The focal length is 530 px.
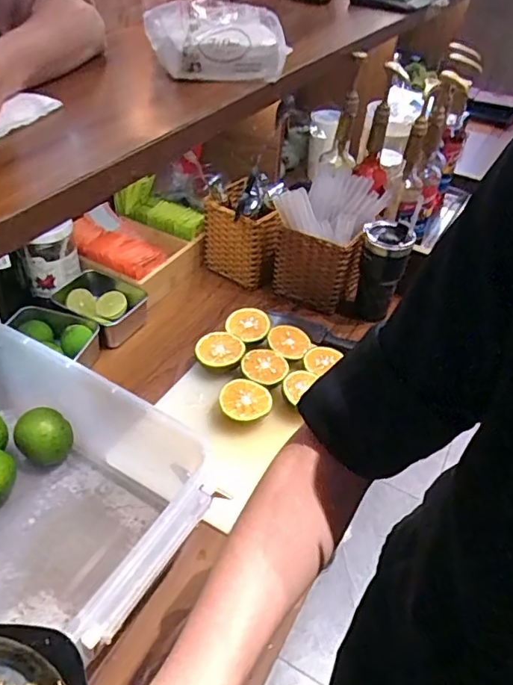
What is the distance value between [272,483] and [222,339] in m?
0.465

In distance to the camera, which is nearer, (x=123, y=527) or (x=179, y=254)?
(x=123, y=527)

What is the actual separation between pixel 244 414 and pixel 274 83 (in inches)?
19.21

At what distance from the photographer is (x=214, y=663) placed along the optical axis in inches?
10.96

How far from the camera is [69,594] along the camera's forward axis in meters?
0.539

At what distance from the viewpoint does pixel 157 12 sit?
0.735 meters

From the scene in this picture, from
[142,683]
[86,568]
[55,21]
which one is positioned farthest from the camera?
[55,21]

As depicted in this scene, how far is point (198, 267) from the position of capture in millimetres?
981

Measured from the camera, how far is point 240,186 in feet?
3.108

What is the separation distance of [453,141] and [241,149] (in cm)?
56.1

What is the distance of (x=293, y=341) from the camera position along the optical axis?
0.802 m

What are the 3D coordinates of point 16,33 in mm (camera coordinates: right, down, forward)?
(-289, -372, 632)

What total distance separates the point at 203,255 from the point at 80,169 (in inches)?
17.67

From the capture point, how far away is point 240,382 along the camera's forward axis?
0.729m

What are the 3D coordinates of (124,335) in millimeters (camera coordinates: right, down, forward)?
(-211, -11, 834)

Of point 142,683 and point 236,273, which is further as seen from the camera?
point 236,273

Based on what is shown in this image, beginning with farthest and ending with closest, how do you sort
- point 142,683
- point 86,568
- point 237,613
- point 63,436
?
point 63,436 → point 86,568 → point 142,683 → point 237,613

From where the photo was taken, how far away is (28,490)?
625 millimetres

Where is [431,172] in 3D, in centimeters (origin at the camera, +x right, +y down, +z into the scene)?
(36.1, -35.2, 110.7)

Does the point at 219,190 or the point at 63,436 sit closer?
the point at 63,436

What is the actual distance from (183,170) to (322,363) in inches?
18.64

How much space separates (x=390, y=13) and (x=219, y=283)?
2.428ft

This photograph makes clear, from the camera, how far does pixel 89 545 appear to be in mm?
584
